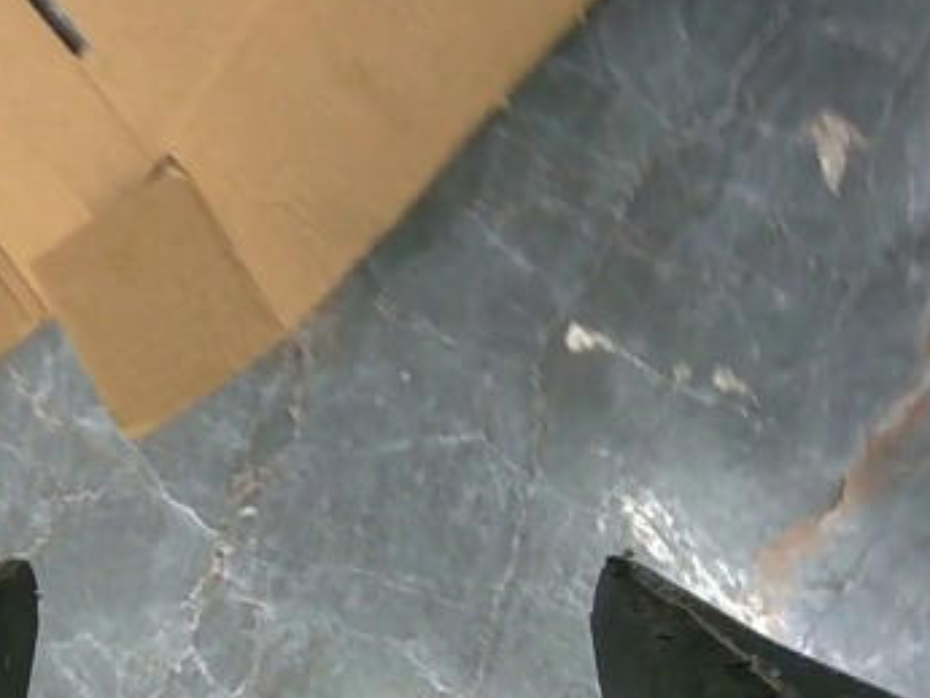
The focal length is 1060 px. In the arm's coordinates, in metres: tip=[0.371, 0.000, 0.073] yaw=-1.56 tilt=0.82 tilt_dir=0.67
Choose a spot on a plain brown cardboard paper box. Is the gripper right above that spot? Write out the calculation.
Plain brown cardboard paper box: pixel (305, 1)
Going straight down, the gripper lands at: (489, 486)
Gap right in the picture ≈ -0.036 m
Gap up in the picture ≈ 0.087 m
Picture right, in the arm's axes = (cos(yaw), sin(yaw)) = (cos(-1.56), sin(-1.56)) = (0.011, -1.000)
Picture up, in the arm's axes = (-sin(yaw), cos(yaw)) = (1.000, 0.011)
Move = gap right · picture right + gap up · picture up = -0.036 · (0.011, -1.000) + 0.087 · (1.000, 0.011) = (0.087, 0.037) m
Goal = tip + move = (0.371, 0.000) + (0.087, 0.037) = (0.458, 0.037) m
Length of the move = √(0.087² + 0.037²) = 0.095 m
Lined up (within 0.02 m)? 0.095 ≥ 0.02, so no
